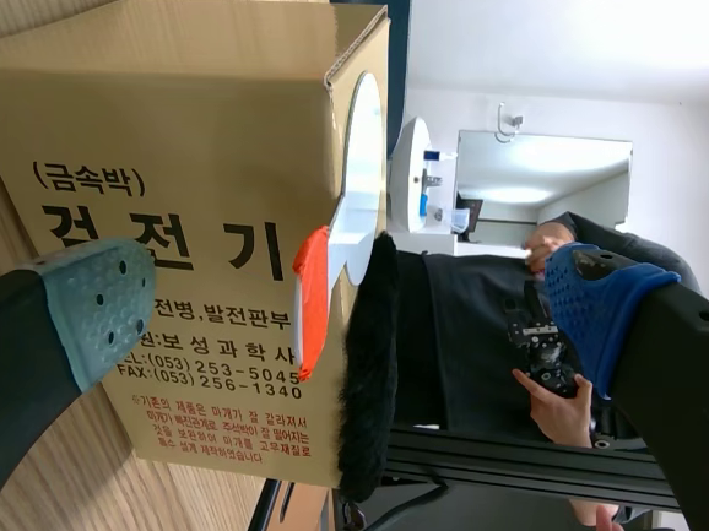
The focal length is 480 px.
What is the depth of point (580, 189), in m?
2.999
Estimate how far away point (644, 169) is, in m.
2.458
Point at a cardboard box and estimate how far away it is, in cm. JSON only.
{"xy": [173, 124], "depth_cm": 11.7}
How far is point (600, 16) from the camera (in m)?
1.803
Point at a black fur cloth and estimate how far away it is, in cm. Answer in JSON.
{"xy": [369, 341], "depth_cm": 16.3}
